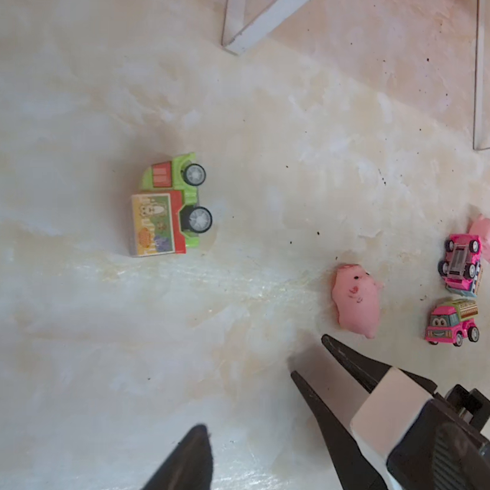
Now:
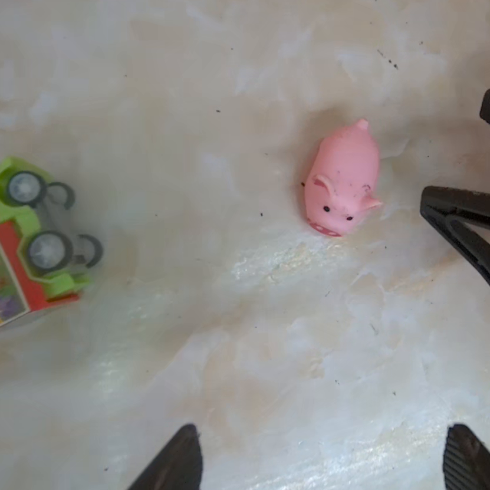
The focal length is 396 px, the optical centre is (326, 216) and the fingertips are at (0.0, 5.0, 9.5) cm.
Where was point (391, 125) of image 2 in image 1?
[373, 218]
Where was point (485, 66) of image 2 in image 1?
[427, 204]
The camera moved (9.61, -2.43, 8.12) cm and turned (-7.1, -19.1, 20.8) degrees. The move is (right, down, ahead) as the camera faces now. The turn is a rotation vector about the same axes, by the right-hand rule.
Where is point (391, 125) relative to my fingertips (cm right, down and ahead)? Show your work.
In image 1: (373, 218)
Lens distortion: small
With the camera's turn undone = (373, 218) rotated by (7.1, 19.1, -20.8) degrees = (504, 122)
Disparity in x = 504 - 391 = 113 px
Pixels from centre = 504 - 326 = 178 px
Depth = (focal length * move right - pixels from centre * move ahead) / disparity = (396 * 9.61 - 178 * 8.12) / 113 = (3805.56 - 1445.36) / 113 = 2360.2 / 113 = 20.9 cm
Right of the camera ≈ 3.4 cm
Down from the camera ≈ -4.5 cm
From the fingertips = (right, down, depth) - fingertips = (3.4, -4.5, 20.9) - (0.0, 5.0, 9.5) = (3.4, -9.5, 11.4) cm
Is that point where the fingertips would close? no
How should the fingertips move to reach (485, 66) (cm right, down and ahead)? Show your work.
In image 1: (427, 204)
Lens distortion: small
With the camera's turn undone = (427, 204) rotated by (7.1, 19.1, -20.8) degrees = (564, 81)
Disparity in x = 564 - 485 = 79 px
Pixels from centre = 564 - 326 = 238 px
Depth = (focal length * move right - pixels from centre * move ahead) / disparity = (396 * 9.61 - 238 * 8.12) / 79 = (3805.56 - 1932.56) / 79 = 1873 / 79 = 23.7 cm
Right of the camera ≈ 9.6 cm
Down from the camera ≈ -8.5 cm
From the fingertips = (right, down, depth) - fingertips = (9.6, -8.5, 23.7) - (0.0, 5.0, 9.5) = (9.6, -13.5, 14.2) cm
Is that point where the fingertips would close? no
